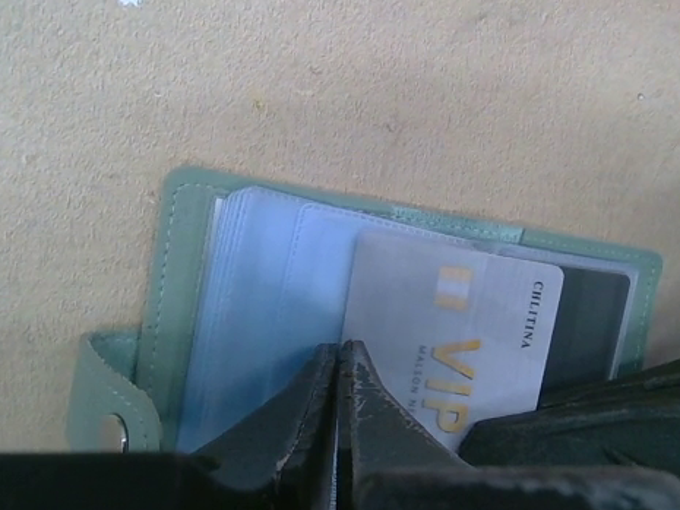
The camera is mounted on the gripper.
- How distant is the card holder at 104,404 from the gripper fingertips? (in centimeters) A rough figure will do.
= 6
